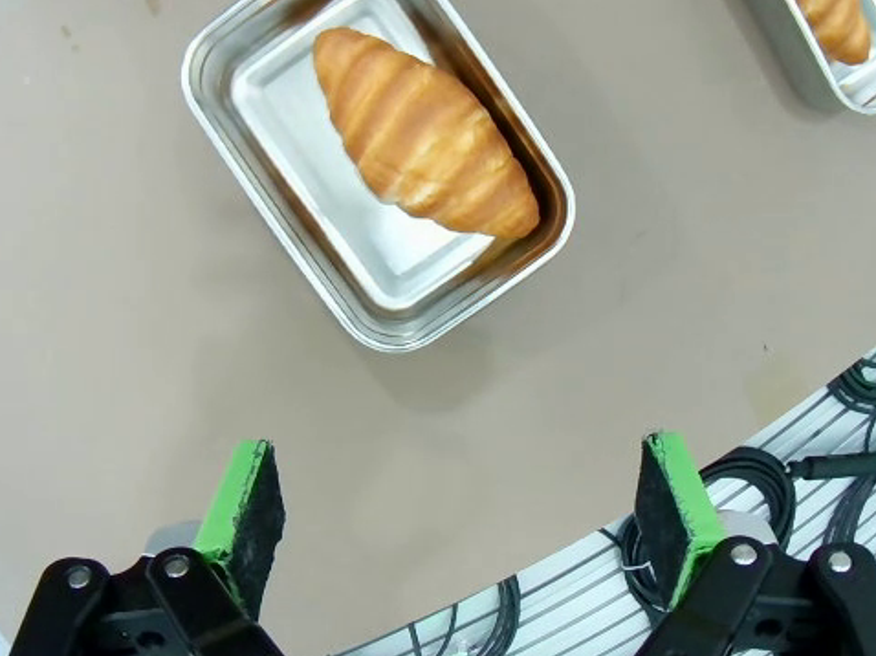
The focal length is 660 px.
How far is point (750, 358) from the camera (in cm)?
38.5
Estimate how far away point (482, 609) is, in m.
0.54
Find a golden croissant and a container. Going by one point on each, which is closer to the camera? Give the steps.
Golden croissant: pixel (420, 136), depth ≈ 31.0 cm
Container: pixel (398, 279), depth ≈ 36.5 cm
Comparison: 31.0 < 36.5
Answer: golden croissant
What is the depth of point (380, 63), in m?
0.32
